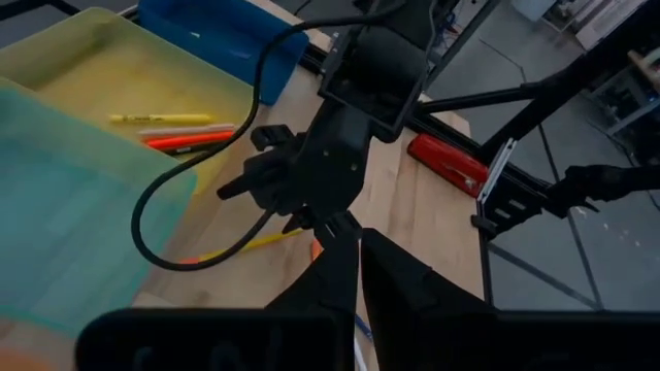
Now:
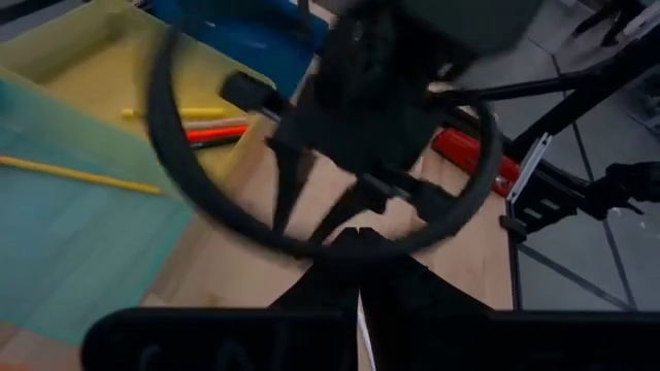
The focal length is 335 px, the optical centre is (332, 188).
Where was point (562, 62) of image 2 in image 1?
[529, 73]
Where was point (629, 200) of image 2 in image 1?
[586, 199]
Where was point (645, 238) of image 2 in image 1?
[607, 238]
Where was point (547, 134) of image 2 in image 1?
[512, 139]
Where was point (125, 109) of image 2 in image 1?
[114, 115]
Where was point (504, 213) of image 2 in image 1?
[475, 213]
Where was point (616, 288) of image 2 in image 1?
[583, 286]
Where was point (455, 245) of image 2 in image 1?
[430, 244]
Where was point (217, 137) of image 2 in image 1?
[203, 142]
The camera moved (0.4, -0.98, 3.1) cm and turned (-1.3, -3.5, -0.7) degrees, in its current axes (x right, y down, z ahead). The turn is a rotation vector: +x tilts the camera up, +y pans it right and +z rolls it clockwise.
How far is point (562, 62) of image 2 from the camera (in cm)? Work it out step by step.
Match in image 1: (529, 73)
Lens distortion: small
With the camera's turn undone = (529, 73) rotated by (1.3, 3.5, 0.7) degrees = (561, 62)
Shift in x = 561 - 562 = -1 px, too small to triangulate
Depth ≈ 407.0 cm
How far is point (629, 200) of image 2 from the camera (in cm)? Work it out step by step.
Match in image 1: (586, 199)
Lens distortion: small
With the camera's turn undone = (586, 199) rotated by (1.3, 3.5, 0.7) degrees = (620, 195)
Shift in x = 620 - 629 = -9 px, too small to triangulate
Depth ≈ 71.3 cm
